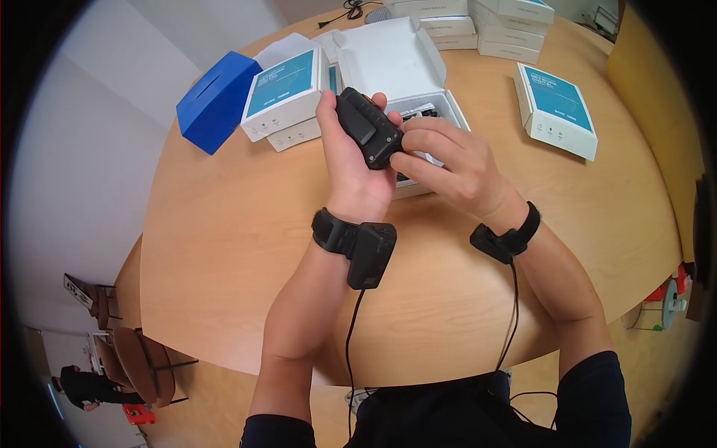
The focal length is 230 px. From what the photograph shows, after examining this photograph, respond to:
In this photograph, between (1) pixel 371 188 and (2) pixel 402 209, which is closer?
(1) pixel 371 188

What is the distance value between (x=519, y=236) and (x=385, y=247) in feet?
0.568

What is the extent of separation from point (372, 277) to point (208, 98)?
582 mm

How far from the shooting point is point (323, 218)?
8.98 inches

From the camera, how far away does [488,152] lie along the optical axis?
7.47 inches

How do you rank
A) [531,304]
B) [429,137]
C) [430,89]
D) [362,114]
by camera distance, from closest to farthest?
1. [429,137]
2. [362,114]
3. [531,304]
4. [430,89]

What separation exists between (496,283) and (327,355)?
0.293 metres

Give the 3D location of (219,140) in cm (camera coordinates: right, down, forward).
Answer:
(-38.2, -25.0, 50.0)

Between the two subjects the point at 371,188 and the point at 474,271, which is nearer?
the point at 371,188

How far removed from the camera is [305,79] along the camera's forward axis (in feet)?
1.118

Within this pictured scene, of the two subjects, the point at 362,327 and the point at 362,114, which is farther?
the point at 362,327

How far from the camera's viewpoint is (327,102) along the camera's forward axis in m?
0.216

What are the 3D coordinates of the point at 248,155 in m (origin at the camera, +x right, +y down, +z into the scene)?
(-0.266, -0.182, 0.477)

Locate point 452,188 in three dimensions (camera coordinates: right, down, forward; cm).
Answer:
(8.2, -3.8, 18.9)

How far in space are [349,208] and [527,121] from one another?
38.6 centimetres

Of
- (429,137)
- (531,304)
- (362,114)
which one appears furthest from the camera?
(531,304)

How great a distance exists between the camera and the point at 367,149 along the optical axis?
0.226 meters

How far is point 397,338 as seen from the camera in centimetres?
32.4

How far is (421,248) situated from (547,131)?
331mm

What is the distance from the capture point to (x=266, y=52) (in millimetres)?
588

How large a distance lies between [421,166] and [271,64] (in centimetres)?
64.6

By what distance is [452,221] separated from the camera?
0.337 m

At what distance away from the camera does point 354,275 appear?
220 mm
